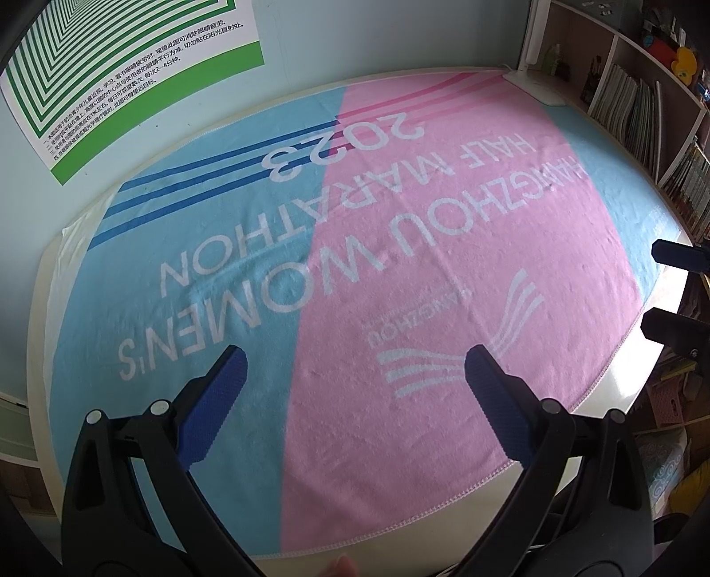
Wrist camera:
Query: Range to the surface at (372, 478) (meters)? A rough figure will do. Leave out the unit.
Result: 0.16
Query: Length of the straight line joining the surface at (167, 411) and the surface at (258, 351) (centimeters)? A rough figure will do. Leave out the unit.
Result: 15
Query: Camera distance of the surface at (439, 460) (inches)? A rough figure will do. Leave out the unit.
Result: 6
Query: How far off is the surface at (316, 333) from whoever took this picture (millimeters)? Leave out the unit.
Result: 215
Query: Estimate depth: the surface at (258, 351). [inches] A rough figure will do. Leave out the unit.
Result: 8
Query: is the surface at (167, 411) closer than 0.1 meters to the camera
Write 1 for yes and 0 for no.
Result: 1
